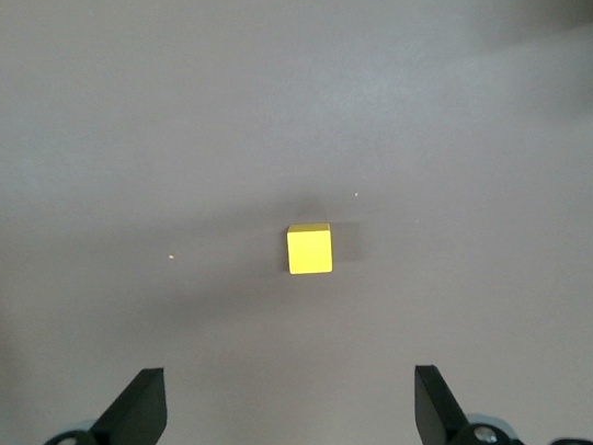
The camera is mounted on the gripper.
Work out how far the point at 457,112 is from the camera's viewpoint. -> 19.2 inches
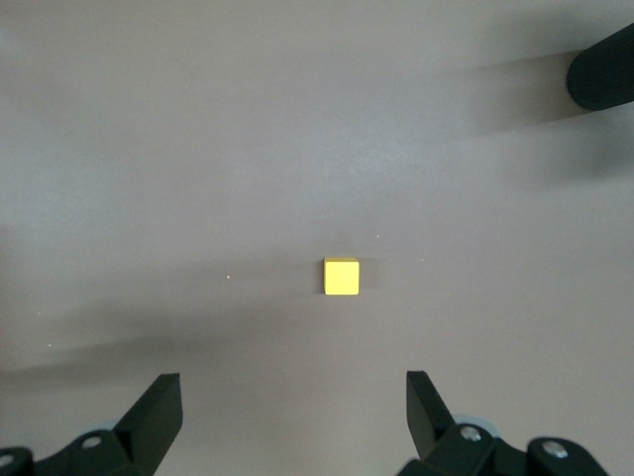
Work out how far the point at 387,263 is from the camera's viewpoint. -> 24.0 inches
